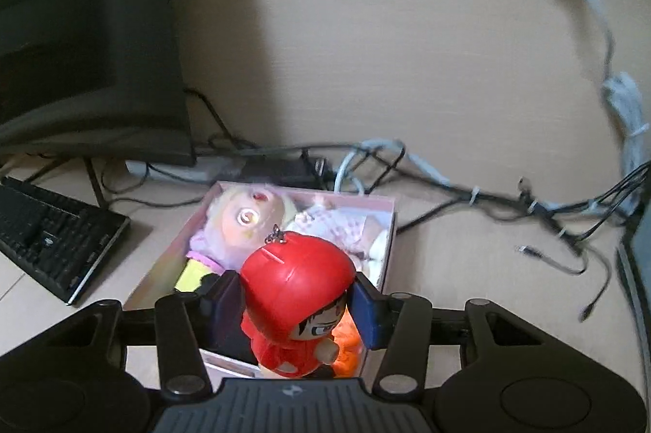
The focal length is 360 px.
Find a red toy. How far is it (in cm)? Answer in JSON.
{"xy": [296, 281], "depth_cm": 11.8}
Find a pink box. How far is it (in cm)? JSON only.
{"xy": [159, 281], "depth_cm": 29.8}
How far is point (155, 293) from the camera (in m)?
0.294
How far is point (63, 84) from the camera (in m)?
0.410
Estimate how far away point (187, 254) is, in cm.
33.0
